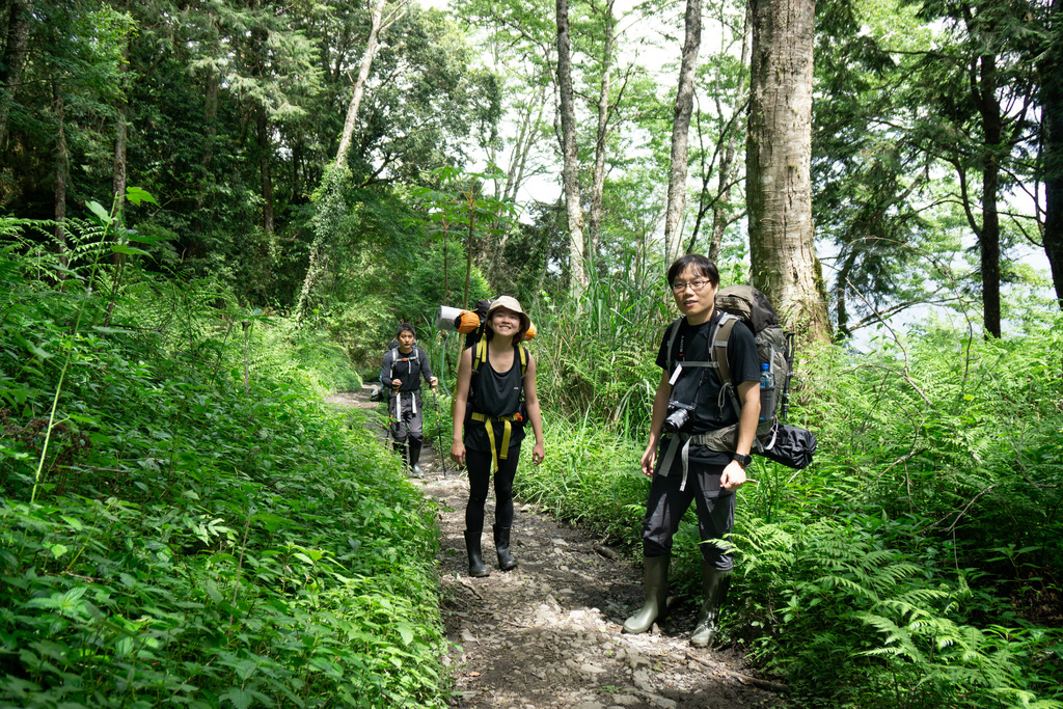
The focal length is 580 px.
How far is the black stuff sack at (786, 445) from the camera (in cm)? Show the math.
Edge pixels: (766, 437), (814, 452)
True size ≈ 28.0 cm
Apparent size = √((814 - 766)² + (452 - 437)²) = 50 px
Depth = focal length · true size / apparent size = 580 · 28.0 / 50 = 324.8 cm
